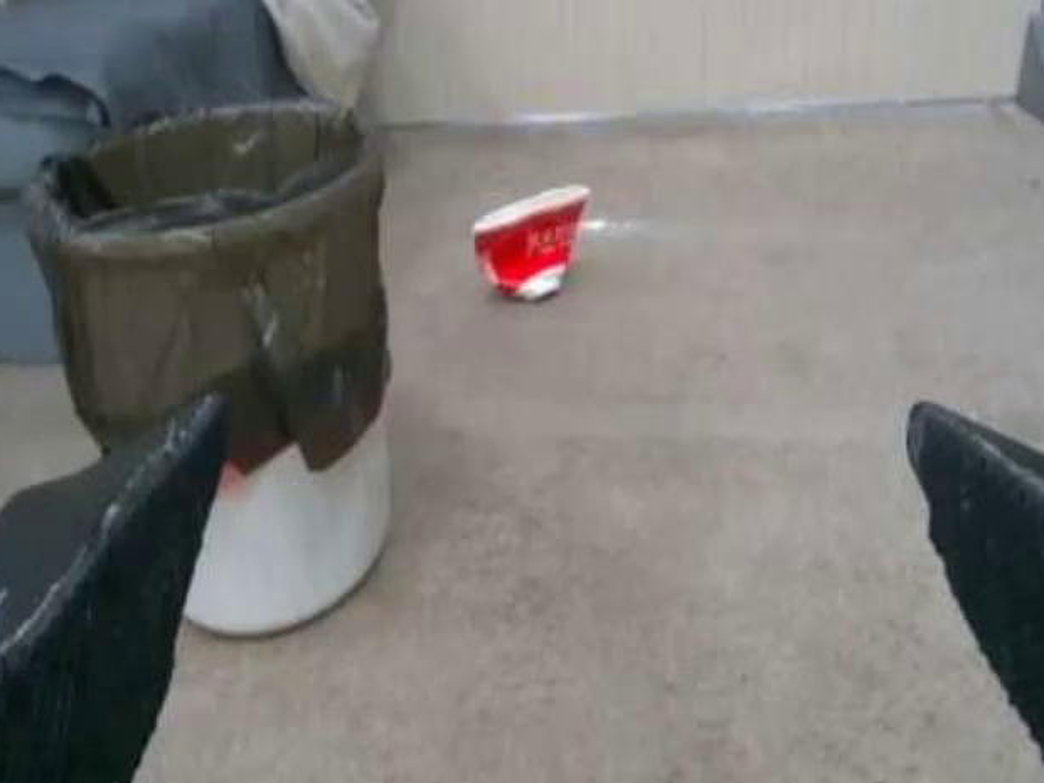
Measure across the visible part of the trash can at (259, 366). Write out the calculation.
Physical size ~ 21.5 cm
Endpoints: (79, 413), (387, 333)
Size in the image = sqrt((387 - 79)**2 + (413 - 333)**2) = 318 px
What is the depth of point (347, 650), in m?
0.60
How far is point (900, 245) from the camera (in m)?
1.03
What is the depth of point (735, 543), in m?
0.65
